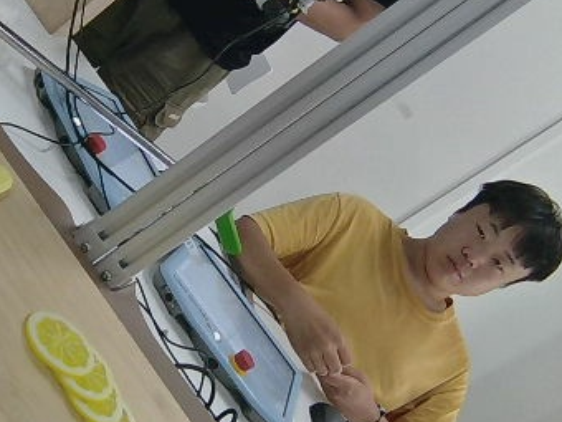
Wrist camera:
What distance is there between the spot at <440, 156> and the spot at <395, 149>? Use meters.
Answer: 0.14
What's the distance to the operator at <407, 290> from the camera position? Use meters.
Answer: 1.59
